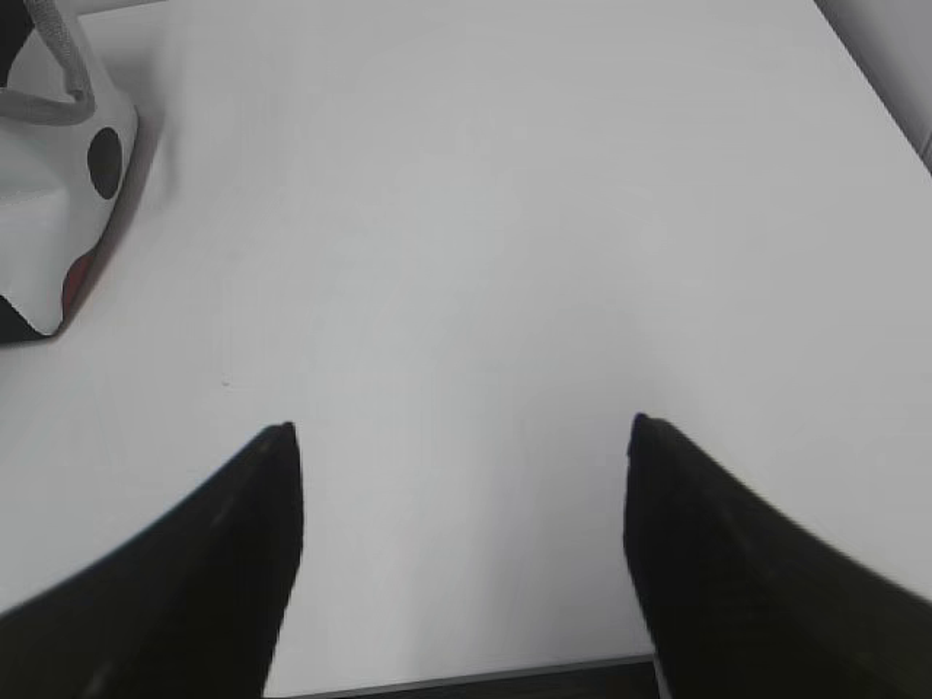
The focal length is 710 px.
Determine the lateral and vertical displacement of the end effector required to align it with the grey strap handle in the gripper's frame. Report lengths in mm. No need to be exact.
230 mm to the left; 20 mm up
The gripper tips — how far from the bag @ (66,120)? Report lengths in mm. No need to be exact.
392 mm
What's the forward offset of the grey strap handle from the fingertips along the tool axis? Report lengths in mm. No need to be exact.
303 mm
